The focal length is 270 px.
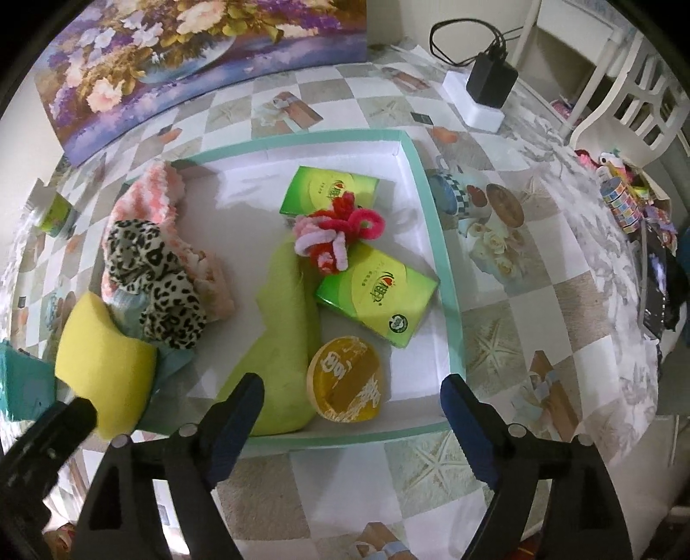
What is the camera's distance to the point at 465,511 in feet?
0.44

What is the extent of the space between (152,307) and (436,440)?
199mm

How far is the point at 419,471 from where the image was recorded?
150 millimetres

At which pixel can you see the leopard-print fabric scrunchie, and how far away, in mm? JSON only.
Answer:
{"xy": [155, 275], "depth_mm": 121}

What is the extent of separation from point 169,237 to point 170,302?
68mm

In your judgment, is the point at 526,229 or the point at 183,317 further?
the point at 526,229

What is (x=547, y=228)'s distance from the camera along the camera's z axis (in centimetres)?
21.0

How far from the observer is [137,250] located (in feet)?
0.40

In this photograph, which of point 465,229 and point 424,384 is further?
point 465,229

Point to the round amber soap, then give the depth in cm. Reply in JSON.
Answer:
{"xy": [345, 384], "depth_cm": 14.0}

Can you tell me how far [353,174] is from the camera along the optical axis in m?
0.18

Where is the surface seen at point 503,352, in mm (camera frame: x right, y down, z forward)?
(119, 38, 178)

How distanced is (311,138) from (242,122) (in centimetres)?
12.0

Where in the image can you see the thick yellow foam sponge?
[101,357]

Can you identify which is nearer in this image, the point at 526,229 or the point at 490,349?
the point at 490,349

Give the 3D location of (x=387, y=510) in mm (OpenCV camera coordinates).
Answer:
(26, 140, 138)

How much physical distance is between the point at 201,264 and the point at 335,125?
0.652 ft

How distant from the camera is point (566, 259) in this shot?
0.20 meters

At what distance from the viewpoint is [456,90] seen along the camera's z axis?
25.3 cm

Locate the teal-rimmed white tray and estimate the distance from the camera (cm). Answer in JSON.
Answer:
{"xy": [436, 231], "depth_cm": 17.3}

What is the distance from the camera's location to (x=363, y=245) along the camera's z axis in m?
0.17
